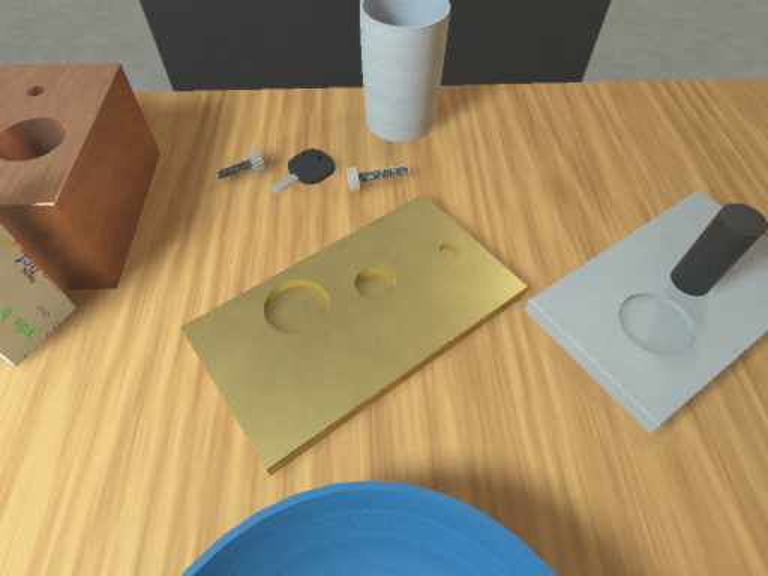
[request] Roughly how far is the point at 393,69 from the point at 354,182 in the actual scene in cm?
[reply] 7.0
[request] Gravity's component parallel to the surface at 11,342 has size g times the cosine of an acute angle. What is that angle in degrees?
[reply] 0
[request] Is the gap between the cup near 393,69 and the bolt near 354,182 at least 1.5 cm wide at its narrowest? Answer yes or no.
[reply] yes
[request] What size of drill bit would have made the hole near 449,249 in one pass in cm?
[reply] 1.1
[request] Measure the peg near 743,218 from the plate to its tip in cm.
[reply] 4.7
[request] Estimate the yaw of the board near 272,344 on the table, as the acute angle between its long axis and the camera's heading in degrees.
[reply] 52
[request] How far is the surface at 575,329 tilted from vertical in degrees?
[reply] 89
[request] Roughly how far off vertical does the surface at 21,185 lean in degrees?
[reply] 90
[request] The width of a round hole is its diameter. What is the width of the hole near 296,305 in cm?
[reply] 3.3
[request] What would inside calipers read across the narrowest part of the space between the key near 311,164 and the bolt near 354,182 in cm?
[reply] 1.2
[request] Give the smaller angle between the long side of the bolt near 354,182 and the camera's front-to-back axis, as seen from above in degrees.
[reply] 74
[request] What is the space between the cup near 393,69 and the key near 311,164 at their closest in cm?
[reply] 4.0
